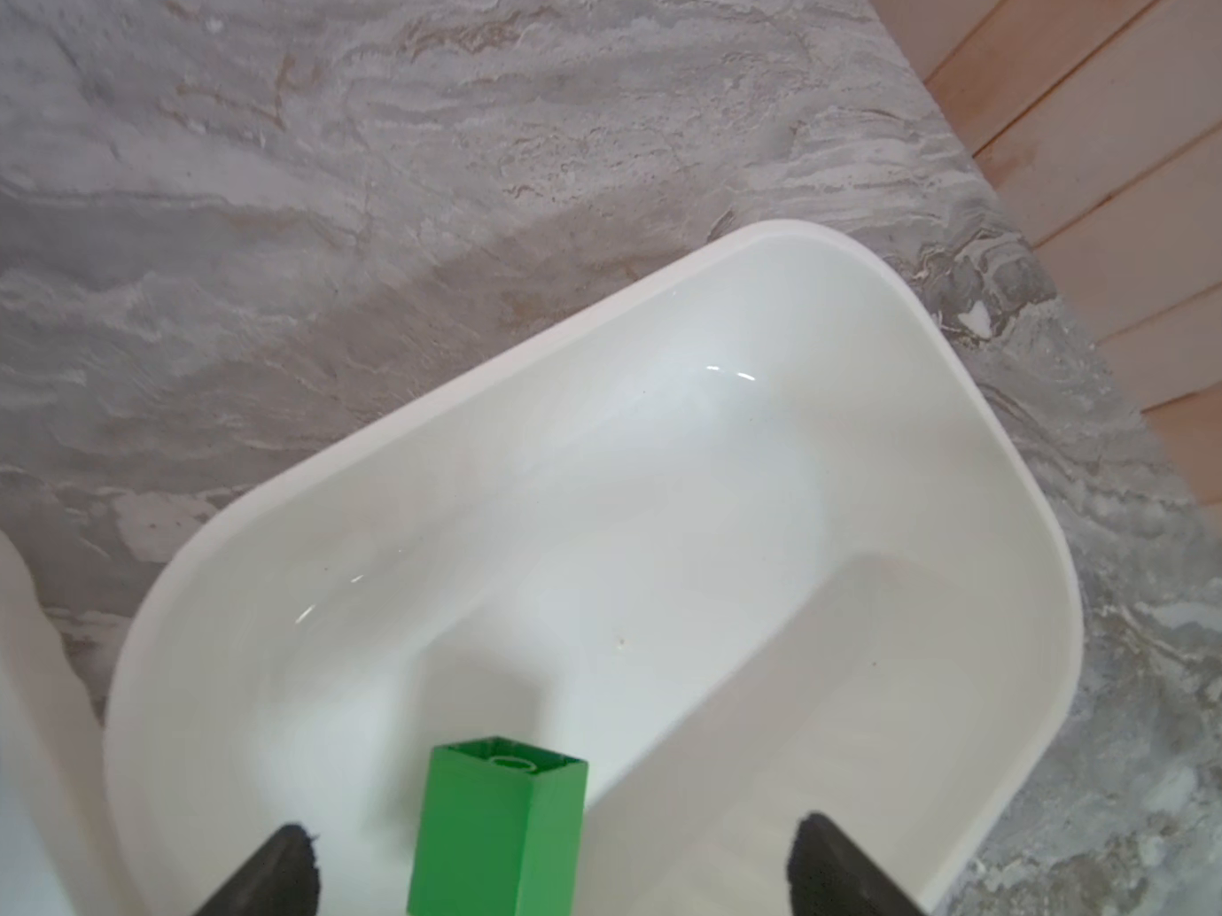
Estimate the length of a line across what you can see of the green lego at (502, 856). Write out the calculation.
True size ≈ 4.2 cm
Edge pixels: (417, 842), (576, 868)
Size in the image = √((576 - 417)² + (868 - 842)²) = 161 px
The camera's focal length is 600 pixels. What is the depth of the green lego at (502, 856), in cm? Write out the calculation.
Distance = focal length · true size / size in the image = 600 · 4.2 / 161 = 15.7 cm
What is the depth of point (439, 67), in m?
0.238
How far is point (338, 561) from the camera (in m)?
0.171
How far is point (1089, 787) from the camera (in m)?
0.256
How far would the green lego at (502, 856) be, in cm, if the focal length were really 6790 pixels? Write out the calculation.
Distance = focal length · true size / size in the image = 6790 · 4.2 / 161 = 177.1 cm
